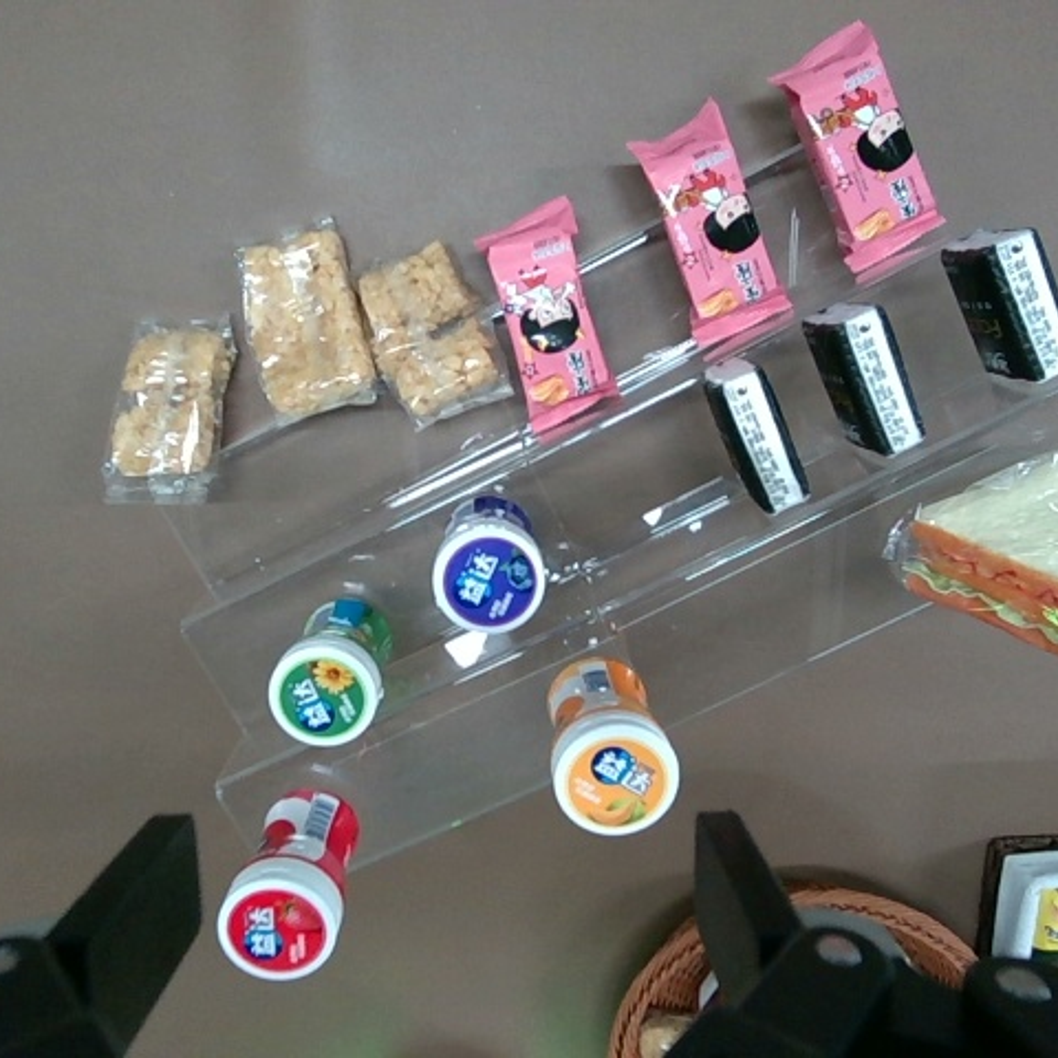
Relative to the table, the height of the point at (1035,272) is 14.2 cm.
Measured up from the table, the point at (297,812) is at 17.0 cm.
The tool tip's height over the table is 42.8 cm.
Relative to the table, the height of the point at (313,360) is 3.8 cm.
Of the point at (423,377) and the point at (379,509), the point at (423,377) is higher.
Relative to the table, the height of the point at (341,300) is 3.2 cm.
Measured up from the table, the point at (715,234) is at 6.5 cm.
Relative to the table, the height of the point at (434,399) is 5.5 cm.
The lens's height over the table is 56.7 cm.
